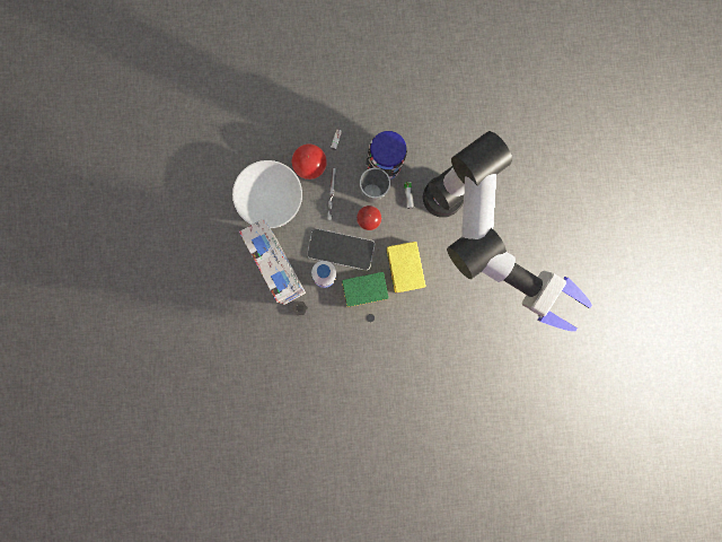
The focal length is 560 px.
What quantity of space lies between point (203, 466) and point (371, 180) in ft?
2.600

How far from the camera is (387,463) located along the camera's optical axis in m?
1.349

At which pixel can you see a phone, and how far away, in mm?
(341, 248), 1381 mm

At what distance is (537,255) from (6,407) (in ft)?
4.355

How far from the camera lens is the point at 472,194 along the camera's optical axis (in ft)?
3.432

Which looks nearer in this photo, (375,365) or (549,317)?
(549,317)

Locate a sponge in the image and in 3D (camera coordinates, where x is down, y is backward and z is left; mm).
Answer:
(364,289), at (45, -1352, -10)

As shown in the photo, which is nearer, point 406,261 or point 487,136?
point 487,136

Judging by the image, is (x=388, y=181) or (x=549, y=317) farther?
(x=388, y=181)

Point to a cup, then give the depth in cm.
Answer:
(375, 184), 140.2 cm

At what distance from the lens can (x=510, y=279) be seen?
1.079 meters

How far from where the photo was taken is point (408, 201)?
1.390 metres

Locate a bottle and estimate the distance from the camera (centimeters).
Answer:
[324,273], 123.4 centimeters

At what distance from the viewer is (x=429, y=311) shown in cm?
138.6

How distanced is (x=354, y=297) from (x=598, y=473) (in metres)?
0.734

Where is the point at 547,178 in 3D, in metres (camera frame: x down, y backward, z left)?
(-0.234, -1.431, -0.475)

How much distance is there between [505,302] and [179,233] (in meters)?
0.821

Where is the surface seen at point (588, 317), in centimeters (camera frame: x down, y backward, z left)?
(11.7, -140.4, -56.8)

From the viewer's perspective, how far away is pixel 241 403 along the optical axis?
134.4cm

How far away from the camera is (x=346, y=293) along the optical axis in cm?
134.9

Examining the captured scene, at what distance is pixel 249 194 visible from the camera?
1.380 metres
